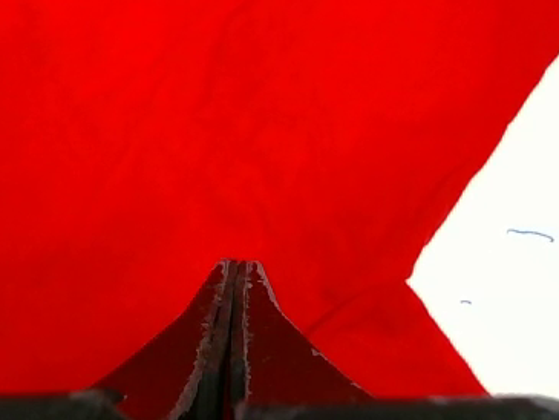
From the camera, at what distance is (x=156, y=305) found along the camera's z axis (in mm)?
228

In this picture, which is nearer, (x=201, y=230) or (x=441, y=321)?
(x=201, y=230)

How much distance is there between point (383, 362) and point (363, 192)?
0.227 ft

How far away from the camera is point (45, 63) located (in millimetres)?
219

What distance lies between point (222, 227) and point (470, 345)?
11.8cm

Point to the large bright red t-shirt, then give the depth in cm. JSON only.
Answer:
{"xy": [156, 28], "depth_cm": 23.2}

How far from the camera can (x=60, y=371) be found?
0.718ft

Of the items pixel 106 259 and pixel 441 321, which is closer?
pixel 106 259

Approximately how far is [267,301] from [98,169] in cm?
13.0

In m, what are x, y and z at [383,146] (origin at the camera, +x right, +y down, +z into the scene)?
(0.044, -0.027, 0.253)

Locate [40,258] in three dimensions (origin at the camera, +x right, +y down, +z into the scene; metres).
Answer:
(-0.087, 0.017, 0.216)

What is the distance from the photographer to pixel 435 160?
0.849ft

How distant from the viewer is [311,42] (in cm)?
24.8

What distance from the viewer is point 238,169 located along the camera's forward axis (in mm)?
238

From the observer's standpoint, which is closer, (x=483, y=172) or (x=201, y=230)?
(x=201, y=230)

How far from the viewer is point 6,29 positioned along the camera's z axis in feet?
0.71

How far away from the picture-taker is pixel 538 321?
26.7 centimetres

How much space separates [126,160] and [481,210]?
0.503ft
